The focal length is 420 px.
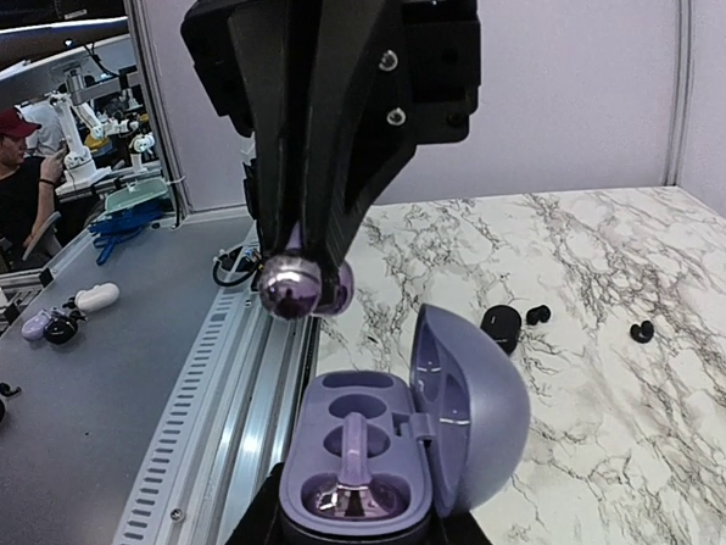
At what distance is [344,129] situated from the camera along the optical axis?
0.302ft

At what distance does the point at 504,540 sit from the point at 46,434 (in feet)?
1.41

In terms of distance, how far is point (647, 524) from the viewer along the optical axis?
0.687 ft

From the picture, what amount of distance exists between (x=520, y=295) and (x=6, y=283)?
87.2 cm

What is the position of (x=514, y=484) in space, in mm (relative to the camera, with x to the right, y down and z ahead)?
(109, 152, 263)

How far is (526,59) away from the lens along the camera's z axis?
63.6 centimetres

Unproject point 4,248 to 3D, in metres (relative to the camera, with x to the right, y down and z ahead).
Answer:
(-2.247, -0.145, 1.963)

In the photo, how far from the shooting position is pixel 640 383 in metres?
0.32

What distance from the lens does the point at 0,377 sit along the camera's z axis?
1.299ft

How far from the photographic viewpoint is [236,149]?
72.3 centimetres

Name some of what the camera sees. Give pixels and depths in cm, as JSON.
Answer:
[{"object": "metal rail", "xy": [233, 405], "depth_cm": 35.8}]

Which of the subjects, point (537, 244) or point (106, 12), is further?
point (106, 12)

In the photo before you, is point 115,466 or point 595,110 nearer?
point 115,466

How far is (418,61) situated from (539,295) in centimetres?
37.6

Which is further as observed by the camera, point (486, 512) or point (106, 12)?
point (106, 12)

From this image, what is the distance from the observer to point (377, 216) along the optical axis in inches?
26.57

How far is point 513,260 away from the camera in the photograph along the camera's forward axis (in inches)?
20.34

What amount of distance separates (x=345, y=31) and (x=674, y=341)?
1.433 feet
